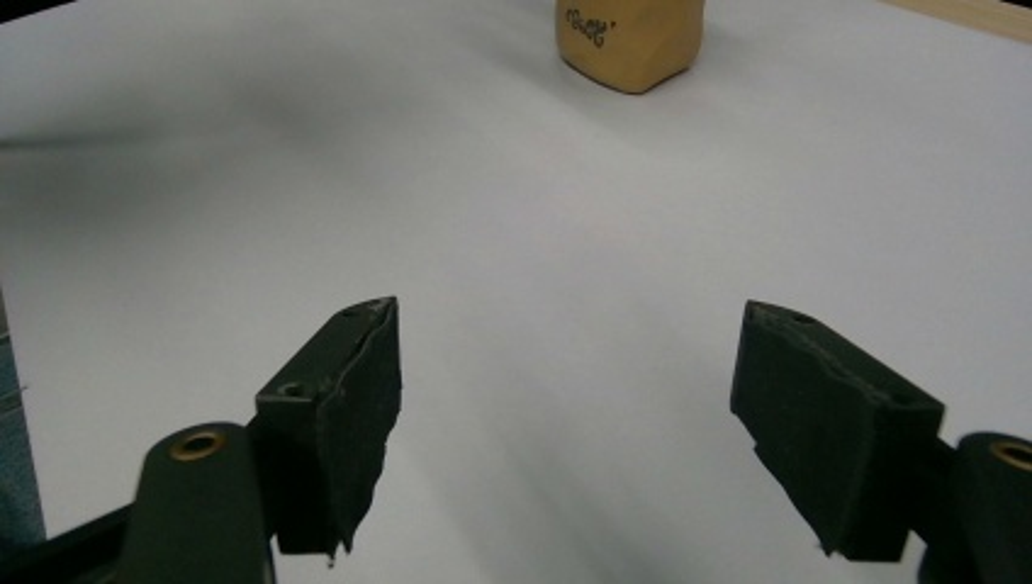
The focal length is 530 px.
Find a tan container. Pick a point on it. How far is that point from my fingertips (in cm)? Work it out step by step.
Where the fingertips would meet: at (557, 322), depth ≈ 11.2 cm
Tan container: at (629, 42), depth ≈ 27.4 cm
Ahead = object depth - fingertip depth = 27.4 - 11.2 = 16.2 cm
Right of the fingertips ≈ 5.0 cm
Down from the fingertips ≈ -13.6 cm
Total distance = √(ahead² + right² + down²) = √(16.2² + 5.0² + (-13.6)²) = 21.7 cm
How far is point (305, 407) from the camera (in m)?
0.07
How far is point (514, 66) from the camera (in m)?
0.33
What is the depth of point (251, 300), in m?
0.23
